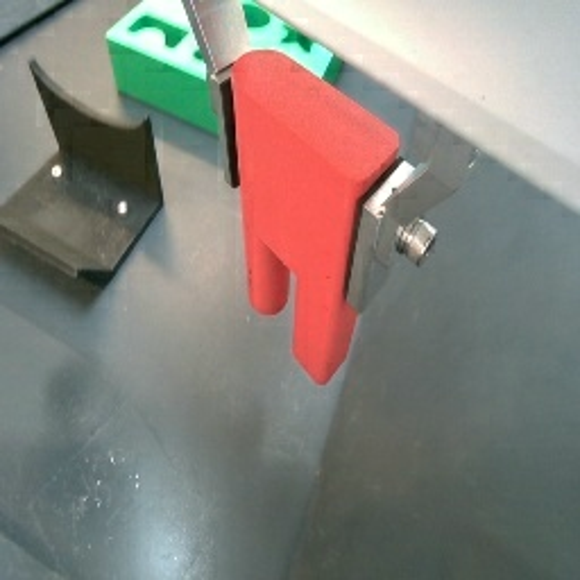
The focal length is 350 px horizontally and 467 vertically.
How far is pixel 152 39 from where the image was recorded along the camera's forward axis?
0.383 metres

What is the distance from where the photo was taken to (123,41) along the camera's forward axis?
37.7 centimetres

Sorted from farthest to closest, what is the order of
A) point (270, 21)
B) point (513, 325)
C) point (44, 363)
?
point (270, 21) → point (44, 363) → point (513, 325)

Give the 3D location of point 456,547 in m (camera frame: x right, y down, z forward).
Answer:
(0.080, 0.089, 0.162)

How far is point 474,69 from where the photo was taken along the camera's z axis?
2.48 inches

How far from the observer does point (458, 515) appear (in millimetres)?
168

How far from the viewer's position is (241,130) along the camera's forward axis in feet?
0.434

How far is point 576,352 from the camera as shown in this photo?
17.4 cm

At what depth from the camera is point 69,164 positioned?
34.8 cm

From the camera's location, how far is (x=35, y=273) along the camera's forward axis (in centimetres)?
29.7

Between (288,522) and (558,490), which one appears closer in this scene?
(558,490)

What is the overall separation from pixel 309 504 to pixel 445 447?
3.81 inches

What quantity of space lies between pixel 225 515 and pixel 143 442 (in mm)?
69

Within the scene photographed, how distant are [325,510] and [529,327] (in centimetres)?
14.4

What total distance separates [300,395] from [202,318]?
0.093 m

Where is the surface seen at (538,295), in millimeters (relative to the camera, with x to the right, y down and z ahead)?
(148, 3, 203)

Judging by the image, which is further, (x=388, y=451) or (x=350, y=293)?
(x=388, y=451)

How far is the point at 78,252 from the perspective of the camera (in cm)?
29.8

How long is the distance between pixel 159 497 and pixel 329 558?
0.113 m

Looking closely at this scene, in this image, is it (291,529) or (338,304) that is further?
(291,529)

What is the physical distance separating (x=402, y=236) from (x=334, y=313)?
41 mm

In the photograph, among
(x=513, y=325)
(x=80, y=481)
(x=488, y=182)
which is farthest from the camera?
(x=488, y=182)

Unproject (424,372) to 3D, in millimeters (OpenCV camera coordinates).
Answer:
(91, 40, 227)
